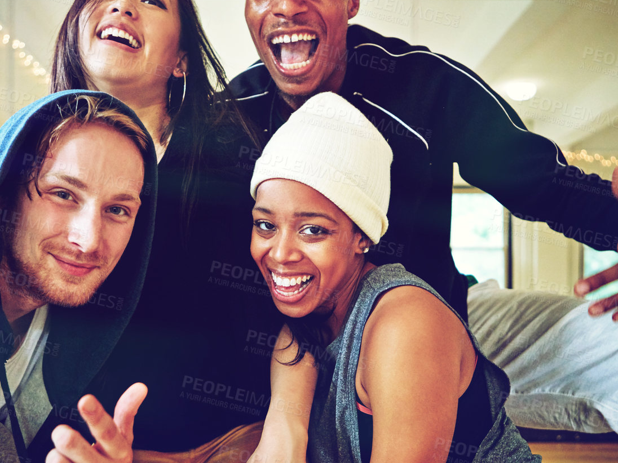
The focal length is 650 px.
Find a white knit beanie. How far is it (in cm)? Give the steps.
Pixel: (333, 160)
Edges: (286, 123), (388, 203)
Apparent size = sqrt((388 - 286)**2 + (203 - 123)**2) = 130 px
Real size ~ 14.7 cm
Depth = focal length * real size / apparent size = 650 * 14.7 / 130 = 73.5 cm
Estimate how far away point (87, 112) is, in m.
0.71
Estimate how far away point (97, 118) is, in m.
0.71
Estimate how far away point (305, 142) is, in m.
0.73
